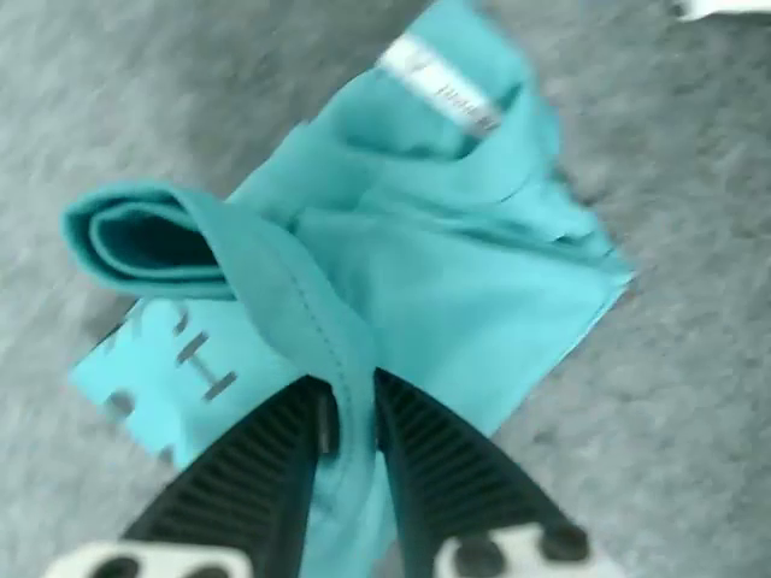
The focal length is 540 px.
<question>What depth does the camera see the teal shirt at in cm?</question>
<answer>16.7 cm</answer>
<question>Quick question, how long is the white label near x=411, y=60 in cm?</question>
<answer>3.9 cm</answer>
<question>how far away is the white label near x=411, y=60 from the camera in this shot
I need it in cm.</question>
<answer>16.0 cm</answer>
